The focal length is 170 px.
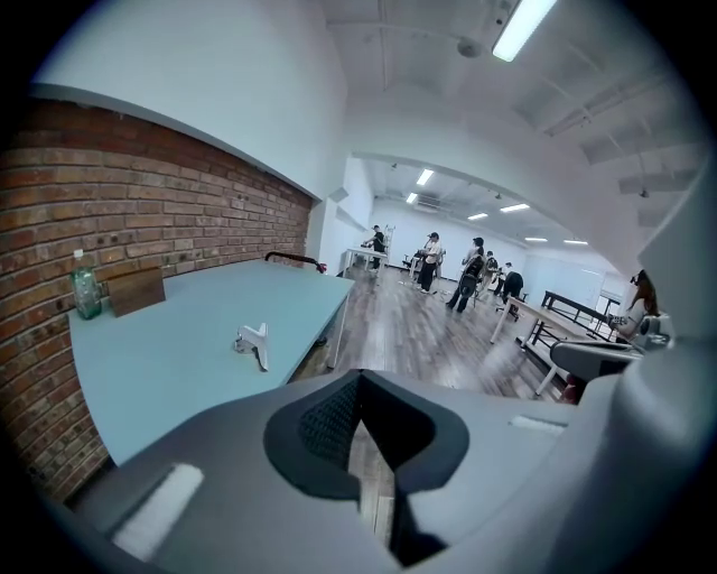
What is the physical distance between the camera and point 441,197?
4.993 metres

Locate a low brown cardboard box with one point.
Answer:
(136, 292)

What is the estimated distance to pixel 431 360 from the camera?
160.3 cm

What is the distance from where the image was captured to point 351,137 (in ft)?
5.676

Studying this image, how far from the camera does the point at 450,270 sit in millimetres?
5548

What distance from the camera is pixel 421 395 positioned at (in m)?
0.075

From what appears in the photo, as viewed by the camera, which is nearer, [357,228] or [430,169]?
[430,169]

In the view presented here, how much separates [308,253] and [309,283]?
130.5cm

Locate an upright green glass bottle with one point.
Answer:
(87, 287)

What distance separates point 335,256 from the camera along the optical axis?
11.276 ft

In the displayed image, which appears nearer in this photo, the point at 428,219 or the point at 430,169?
the point at 430,169

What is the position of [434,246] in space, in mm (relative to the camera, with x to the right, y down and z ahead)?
(2050, -1048, 4233)

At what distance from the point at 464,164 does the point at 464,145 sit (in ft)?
0.900

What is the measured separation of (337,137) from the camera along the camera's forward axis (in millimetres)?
1712

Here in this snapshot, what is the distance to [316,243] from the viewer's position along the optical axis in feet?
6.714

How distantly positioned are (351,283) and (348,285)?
5.6 cm

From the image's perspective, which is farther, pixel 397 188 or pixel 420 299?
pixel 397 188

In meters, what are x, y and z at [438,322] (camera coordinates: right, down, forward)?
(1.340, 0.618, 2.600)

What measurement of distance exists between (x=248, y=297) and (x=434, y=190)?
5.901m

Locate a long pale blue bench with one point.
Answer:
[169,376]
